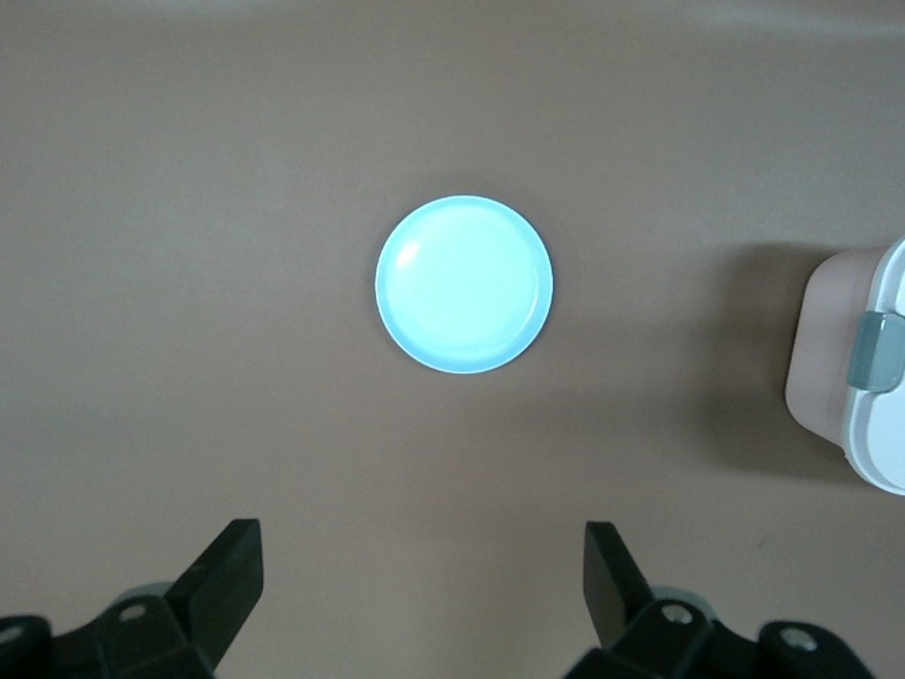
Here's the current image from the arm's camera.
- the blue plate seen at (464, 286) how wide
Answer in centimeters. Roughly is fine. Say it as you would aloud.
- nineteen centimetres
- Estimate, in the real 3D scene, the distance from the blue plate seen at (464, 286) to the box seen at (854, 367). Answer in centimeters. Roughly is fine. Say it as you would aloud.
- thirty-six centimetres
